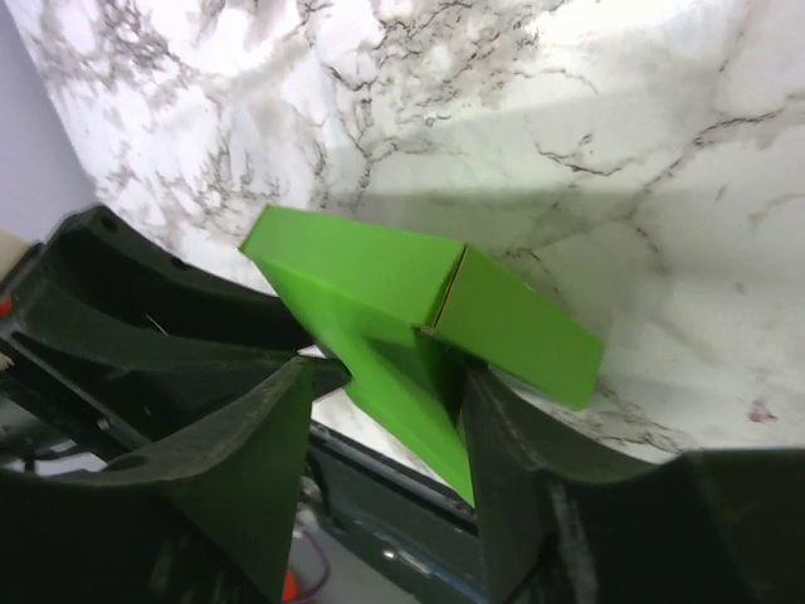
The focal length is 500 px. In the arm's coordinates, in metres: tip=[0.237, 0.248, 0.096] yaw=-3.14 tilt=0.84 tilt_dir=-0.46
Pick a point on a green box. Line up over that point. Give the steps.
Green box: at (393, 298)
Spot straight below the gripper: (402, 359)
Gap right in the picture ≈ 0.002 m
Gap up in the picture ≈ 0.025 m
Picture right, in the arm's axes = (cos(yaw), sin(yaw)) = (cos(-3.14), sin(-3.14)) = (-1.000, -0.002)
Picture up, in the arm's axes = (-sin(yaw), cos(yaw)) = (0.002, -1.000)
Move = gap right * picture right + gap up * picture up = 0.002 * (-1.000, -0.002) + 0.025 * (0.002, -1.000) = (-0.002, -0.025) m
Target = tip + move = (0.237, 0.248) + (-0.002, -0.025) = (0.235, 0.223) m
Length of the move = sqrt((-0.002)^2 + (-0.025)^2) = 0.025 m
Already lined up (within 0.02 m)? 0.025 >= 0.02, so no
